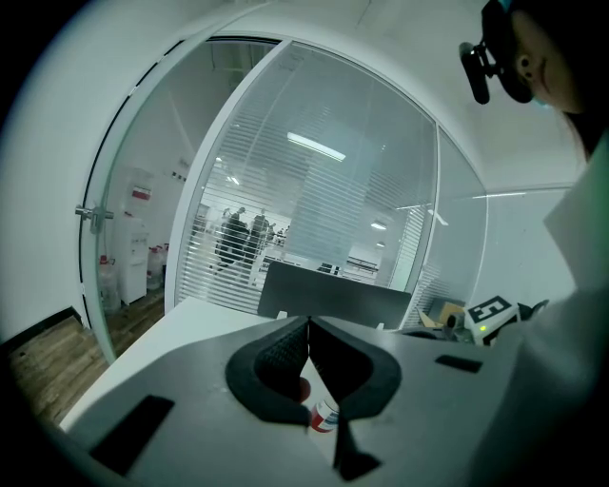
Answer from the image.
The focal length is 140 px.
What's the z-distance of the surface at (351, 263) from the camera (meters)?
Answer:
0.696m
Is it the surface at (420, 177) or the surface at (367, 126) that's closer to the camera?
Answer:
the surface at (367, 126)
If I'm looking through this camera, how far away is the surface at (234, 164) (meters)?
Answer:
0.522m
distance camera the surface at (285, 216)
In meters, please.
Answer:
0.605m
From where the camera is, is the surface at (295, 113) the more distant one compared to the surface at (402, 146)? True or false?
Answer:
false
